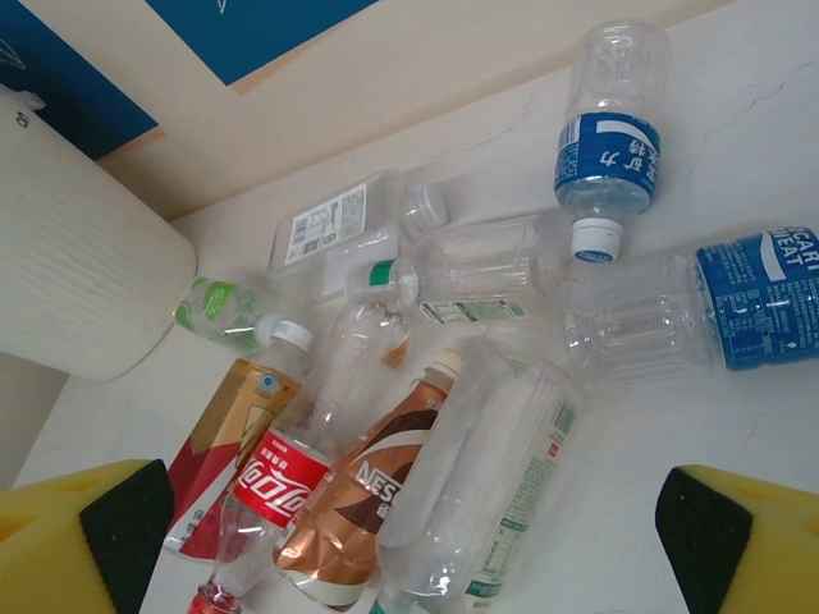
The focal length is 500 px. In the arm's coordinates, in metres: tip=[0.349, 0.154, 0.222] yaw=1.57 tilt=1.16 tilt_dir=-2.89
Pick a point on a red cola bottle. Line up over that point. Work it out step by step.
Red cola bottle: pixel (275, 491)
Where the gripper would land: (630, 598)
Error right in the image ≈ -0.187 m
Error up in the image ≈ 0.061 m
Image right, in the arm's axes = (cos(yaw), sin(yaw)) = (cos(1.57), sin(1.57)) = (0.001, 1.000)
Image up, in the arm's axes = (-sin(yaw), cos(yaw)) = (-1.000, 0.001)
Move = error right * image right + error up * image up = -0.187 * (0.001, 1.000) + 0.061 * (-1.000, 0.001) = (-0.061, -0.187) m
New position = tip + move = (0.349, 0.154) + (-0.061, -0.187) = (0.288, -0.033) m
Length of the move = sqrt((-0.061)^2 + (-0.187)^2) = 0.197 m
Lined up before the move (within 0.02 m)? 0.197 >= 0.02, so no
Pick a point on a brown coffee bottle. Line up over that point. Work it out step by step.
Brown coffee bottle: pixel (373, 500)
Where the gripper would land: (630, 598)
Error right in the image ≈ -0.116 m
Error up in the image ≈ 0.048 m
Image right, in the arm's axes = (cos(yaw), sin(yaw)) = (cos(1.57), sin(1.57)) = (0.001, 1.000)
Image up, in the arm's axes = (-sin(yaw), cos(yaw)) = (-1.000, 0.001)
Move = error right * image right + error up * image up = -0.116 * (0.001, 1.000) + 0.048 * (-1.000, 0.001) = (-0.048, -0.116) m
New position = tip + move = (0.349, 0.154) + (-0.048, -0.116) = (0.301, 0.038) m
Length of the move = sqrt((-0.048)^2 + (-0.116)^2) = 0.126 m
Lined up before the move (within 0.02 m)? 0.126 >= 0.02, so no
